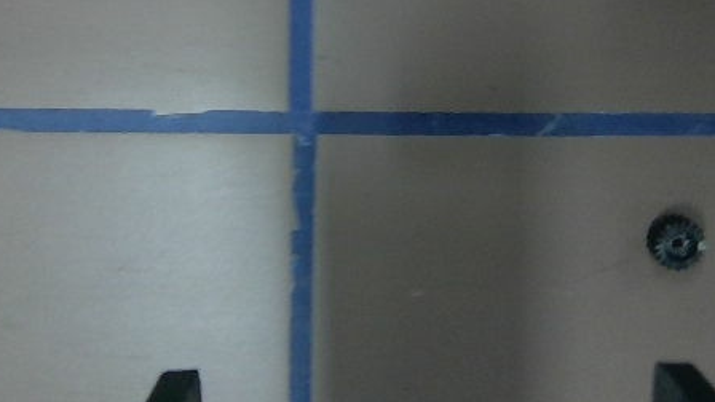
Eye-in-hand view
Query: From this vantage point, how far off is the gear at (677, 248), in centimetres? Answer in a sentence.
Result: From the lens, the gear at (677, 248) is about 32.5 centimetres away.
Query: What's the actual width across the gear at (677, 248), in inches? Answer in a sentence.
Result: The real-world width of the gear at (677, 248) is close to 1.0 inches.
